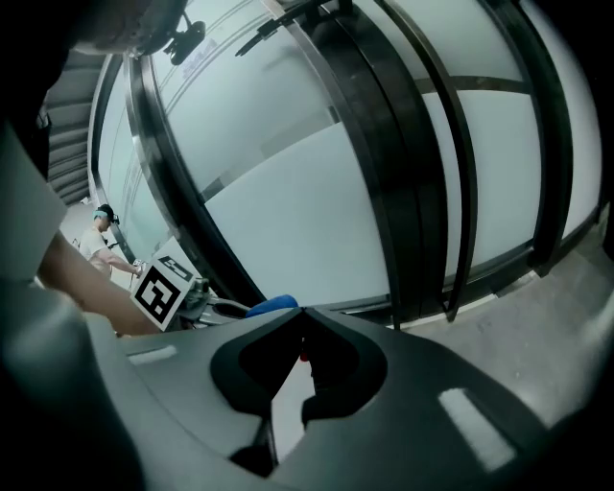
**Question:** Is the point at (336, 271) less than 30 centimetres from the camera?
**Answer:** No

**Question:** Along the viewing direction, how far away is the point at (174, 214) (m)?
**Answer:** About 0.56 metres

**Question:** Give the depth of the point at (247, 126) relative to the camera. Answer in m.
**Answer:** About 0.35 metres

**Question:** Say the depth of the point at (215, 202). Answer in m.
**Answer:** About 0.51 metres

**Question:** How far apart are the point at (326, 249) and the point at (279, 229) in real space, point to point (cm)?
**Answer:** About 18 centimetres

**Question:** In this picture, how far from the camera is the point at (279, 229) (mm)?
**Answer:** About 510 millimetres

